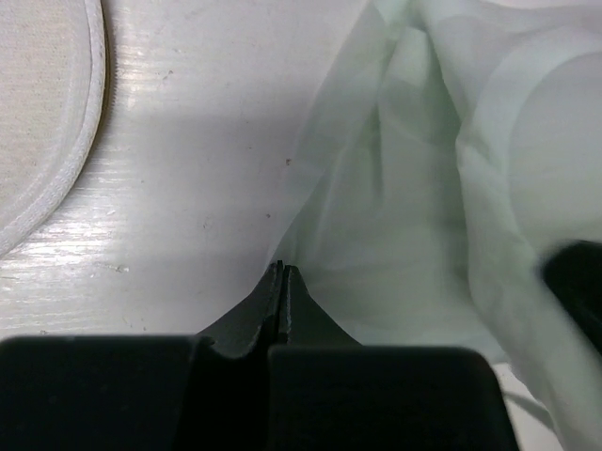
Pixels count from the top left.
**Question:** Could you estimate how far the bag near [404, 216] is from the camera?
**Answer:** 15.6 cm

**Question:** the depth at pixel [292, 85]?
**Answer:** 13.7 cm

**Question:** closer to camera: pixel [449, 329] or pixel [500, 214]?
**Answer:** Pixel [500, 214]

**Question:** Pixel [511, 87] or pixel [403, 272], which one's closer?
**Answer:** Pixel [511, 87]

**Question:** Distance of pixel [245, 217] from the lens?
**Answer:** 14.5 cm

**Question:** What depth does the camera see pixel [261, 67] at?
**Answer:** 13.2 cm

